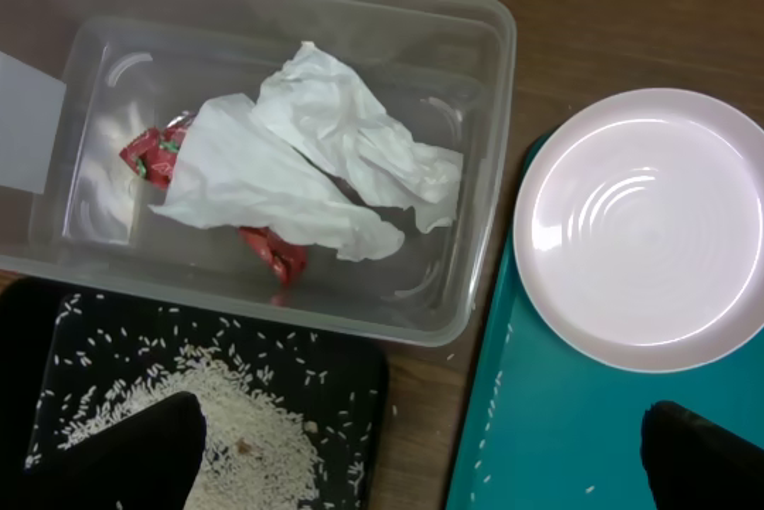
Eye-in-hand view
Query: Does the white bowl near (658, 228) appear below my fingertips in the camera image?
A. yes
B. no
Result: B. no
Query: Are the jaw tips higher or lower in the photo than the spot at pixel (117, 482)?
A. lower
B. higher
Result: B. higher
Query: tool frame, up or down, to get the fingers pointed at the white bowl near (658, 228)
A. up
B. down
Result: B. down
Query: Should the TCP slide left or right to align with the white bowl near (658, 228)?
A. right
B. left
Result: A. right
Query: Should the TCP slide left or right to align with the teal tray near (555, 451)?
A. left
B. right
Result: B. right
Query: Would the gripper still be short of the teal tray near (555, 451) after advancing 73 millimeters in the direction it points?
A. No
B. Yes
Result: B. Yes
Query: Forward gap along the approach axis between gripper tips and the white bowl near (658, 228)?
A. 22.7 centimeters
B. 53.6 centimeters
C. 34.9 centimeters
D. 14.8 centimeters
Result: A. 22.7 centimeters
